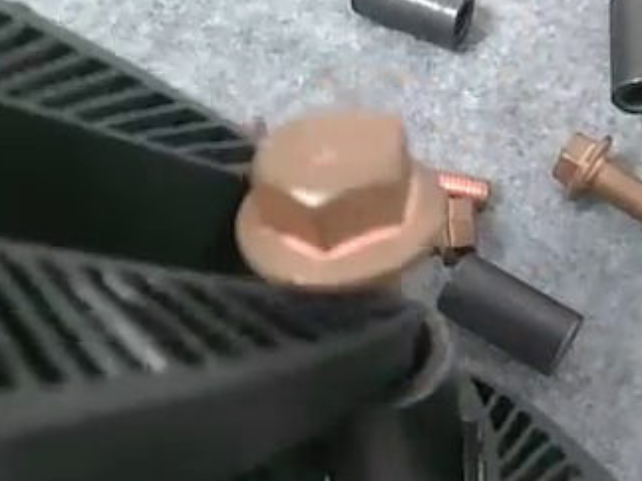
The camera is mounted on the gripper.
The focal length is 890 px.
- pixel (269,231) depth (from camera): 8.4 cm.
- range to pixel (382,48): 27.6 cm.
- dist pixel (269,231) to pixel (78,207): 2.6 cm.
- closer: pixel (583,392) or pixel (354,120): Pixel (354,120).
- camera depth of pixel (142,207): 10.1 cm.
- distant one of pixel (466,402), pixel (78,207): Pixel (466,402).
